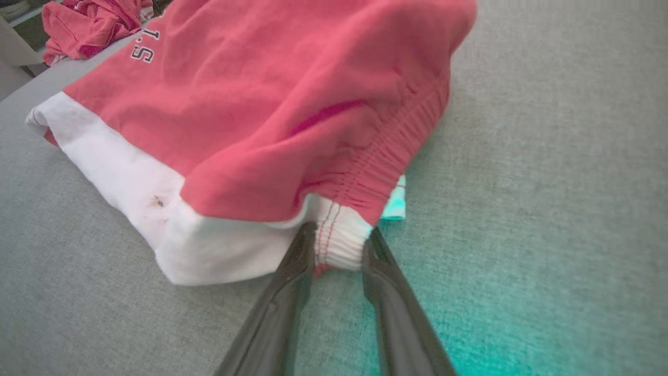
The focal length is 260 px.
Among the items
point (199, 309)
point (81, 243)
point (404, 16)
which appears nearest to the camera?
point (404, 16)

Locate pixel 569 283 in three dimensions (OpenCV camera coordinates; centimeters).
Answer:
(7.9, 2.5, 8.3)

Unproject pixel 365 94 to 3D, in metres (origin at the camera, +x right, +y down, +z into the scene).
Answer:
(0.010, -0.038, 0.085)

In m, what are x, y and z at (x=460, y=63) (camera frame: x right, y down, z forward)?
(0.073, -0.084, 0.147)

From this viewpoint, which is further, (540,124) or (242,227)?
(540,124)

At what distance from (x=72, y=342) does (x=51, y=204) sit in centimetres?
10.4

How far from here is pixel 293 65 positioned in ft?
0.315

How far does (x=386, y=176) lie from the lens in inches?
3.82

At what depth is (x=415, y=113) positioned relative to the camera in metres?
0.099

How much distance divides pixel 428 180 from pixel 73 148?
216mm

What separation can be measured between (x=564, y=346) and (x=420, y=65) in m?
0.104

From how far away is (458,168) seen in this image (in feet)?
0.365

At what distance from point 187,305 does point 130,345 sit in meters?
0.030

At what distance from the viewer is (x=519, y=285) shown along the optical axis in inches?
3.37

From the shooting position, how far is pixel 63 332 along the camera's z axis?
118 millimetres

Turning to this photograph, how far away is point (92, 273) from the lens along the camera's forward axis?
128 mm

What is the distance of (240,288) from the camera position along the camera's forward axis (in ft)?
0.350

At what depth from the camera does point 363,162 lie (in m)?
0.094

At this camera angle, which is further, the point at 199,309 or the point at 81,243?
the point at 81,243

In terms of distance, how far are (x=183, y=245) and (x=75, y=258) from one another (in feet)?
0.351

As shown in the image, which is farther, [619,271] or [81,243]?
[81,243]

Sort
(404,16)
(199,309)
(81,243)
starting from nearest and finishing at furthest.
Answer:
1. (404,16)
2. (199,309)
3. (81,243)

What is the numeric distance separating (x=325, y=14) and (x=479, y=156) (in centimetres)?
8.5
